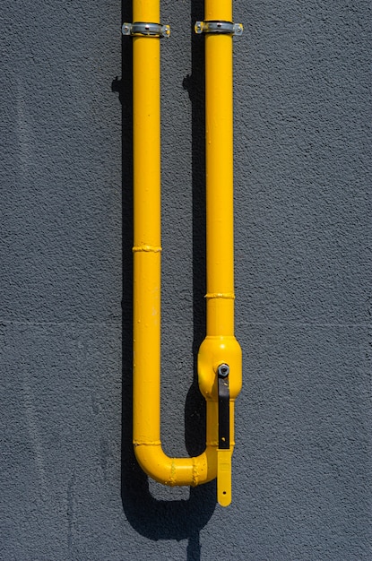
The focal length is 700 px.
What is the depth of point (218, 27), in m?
2.375
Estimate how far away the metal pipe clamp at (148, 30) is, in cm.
236.5
